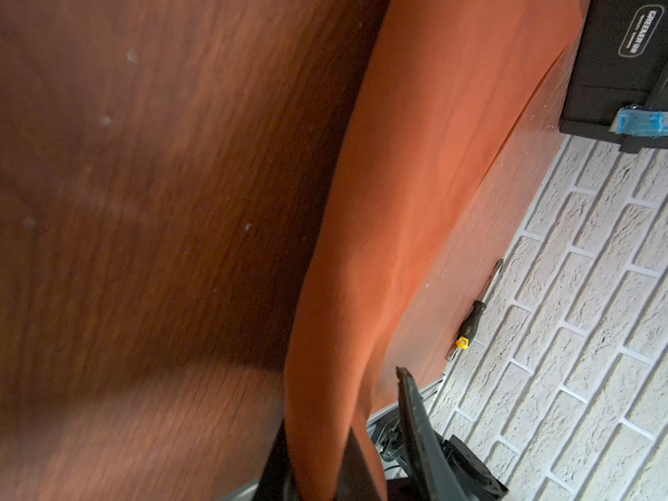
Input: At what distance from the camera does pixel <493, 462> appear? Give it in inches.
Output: 25.0
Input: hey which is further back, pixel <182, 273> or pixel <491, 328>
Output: pixel <491, 328>
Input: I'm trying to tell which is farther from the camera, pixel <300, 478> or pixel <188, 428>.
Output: pixel <188, 428>
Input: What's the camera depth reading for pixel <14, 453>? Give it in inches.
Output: 2.7
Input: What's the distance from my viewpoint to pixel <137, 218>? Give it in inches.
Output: 2.6
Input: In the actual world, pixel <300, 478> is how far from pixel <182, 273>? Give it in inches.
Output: 2.4
